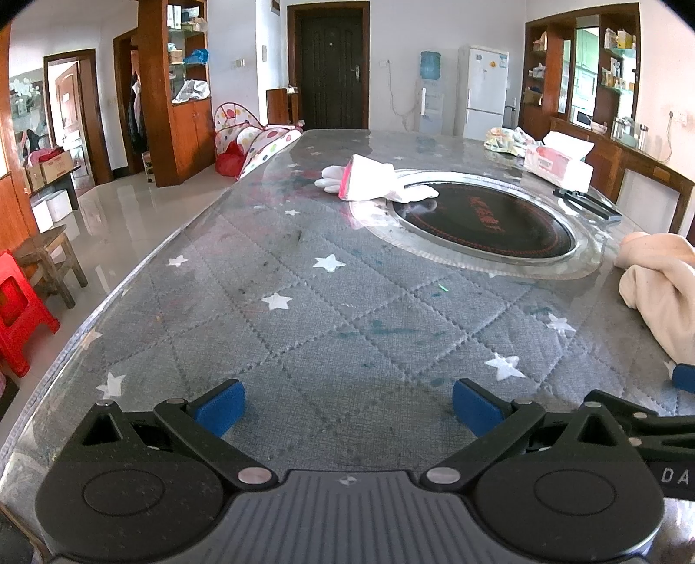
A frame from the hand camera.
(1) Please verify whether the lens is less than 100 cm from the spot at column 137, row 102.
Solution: nope
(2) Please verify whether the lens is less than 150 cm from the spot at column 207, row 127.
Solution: nope
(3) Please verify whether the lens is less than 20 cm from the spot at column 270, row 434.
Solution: yep
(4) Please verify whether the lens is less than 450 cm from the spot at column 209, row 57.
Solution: yep
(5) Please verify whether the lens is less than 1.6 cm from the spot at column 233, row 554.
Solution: nope
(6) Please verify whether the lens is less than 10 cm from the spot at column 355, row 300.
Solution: nope
